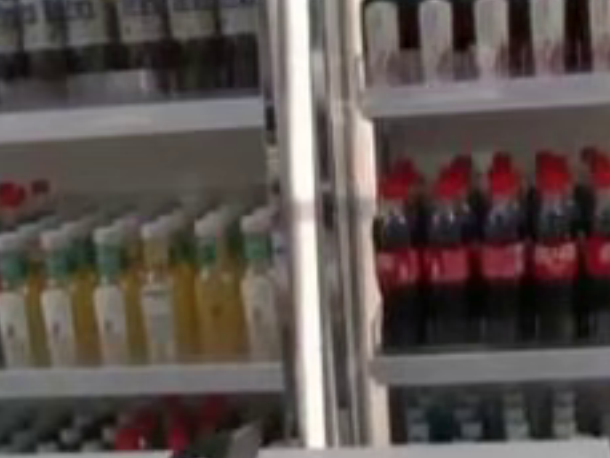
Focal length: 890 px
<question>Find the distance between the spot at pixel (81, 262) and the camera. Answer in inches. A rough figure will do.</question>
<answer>~52 inches.</answer>
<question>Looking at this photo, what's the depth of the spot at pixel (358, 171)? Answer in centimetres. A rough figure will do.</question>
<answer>~120 centimetres.</answer>
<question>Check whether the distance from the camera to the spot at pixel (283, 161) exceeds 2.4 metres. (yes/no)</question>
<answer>No.</answer>
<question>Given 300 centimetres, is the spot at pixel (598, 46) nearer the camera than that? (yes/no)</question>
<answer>Yes.</answer>
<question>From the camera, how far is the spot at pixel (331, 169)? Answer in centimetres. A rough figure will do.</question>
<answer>~113 centimetres.</answer>
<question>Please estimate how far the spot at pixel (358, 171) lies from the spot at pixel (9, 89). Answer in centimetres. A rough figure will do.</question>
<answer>~52 centimetres.</answer>
